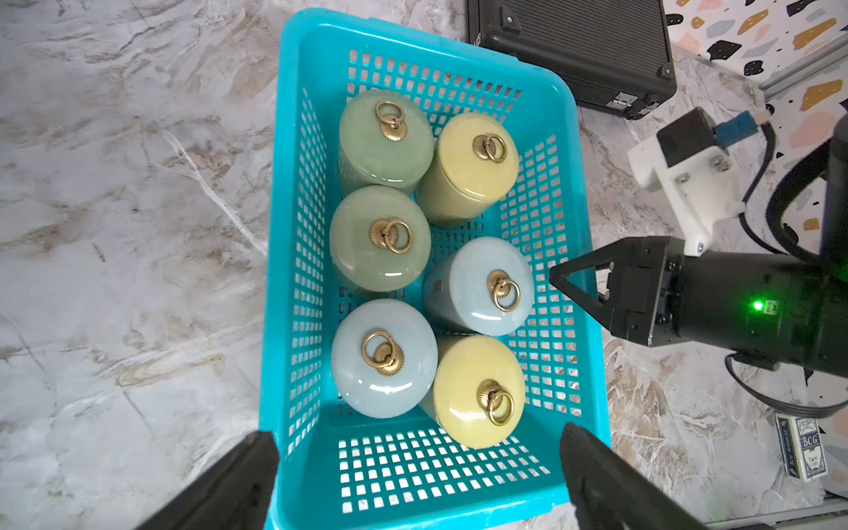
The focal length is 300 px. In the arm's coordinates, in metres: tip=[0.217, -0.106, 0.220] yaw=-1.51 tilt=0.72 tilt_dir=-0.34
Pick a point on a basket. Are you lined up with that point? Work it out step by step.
Basket: pixel (276, 229)
Where the gripper would land, going straight down: (367, 386)
Error right in the picture ≈ -0.061 m
Error up in the picture ≈ 0.094 m
Picture right, in the arm's axes = (cos(yaw), sin(yaw)) = (cos(-1.51), sin(-1.51)) = (0.061, -0.998)
Picture up, in the arm's axes = (-sin(yaw), cos(yaw)) = (0.998, 0.061)
Move = error right × picture right + error up × picture up = -0.061 × (0.061, -0.998) + 0.094 × (0.998, 0.061) = (0.090, 0.067) m
New position = tip + move = (0.217, -0.106) + (0.090, 0.067) = (0.307, -0.039) m
Distance to move = √(0.090² + 0.067²) = 0.112 m
Lined up (within 0.02 m)? 0.112 ≥ 0.02, so no
